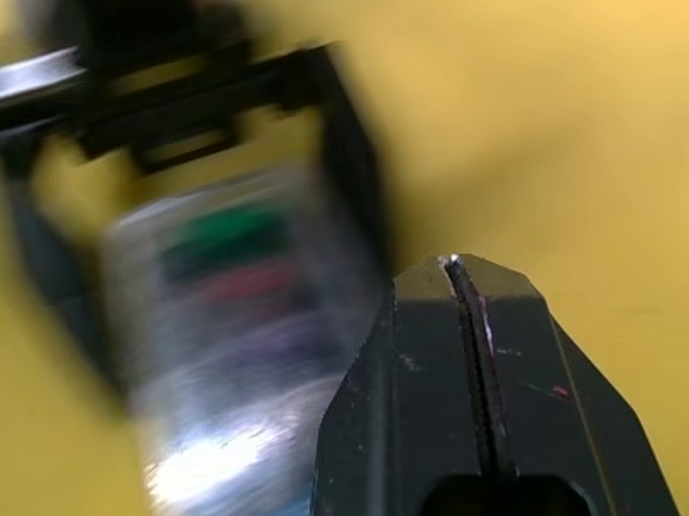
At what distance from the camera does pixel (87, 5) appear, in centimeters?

Roughly 15.8cm.

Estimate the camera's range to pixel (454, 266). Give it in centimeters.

Roughly 9.3cm.

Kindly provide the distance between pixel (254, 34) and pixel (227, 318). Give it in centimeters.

Roughly 8.1cm.

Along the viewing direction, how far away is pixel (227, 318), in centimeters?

Roughly 13.2cm.

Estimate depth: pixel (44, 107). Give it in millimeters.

Roughly 157mm.

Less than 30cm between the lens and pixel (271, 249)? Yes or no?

Yes.

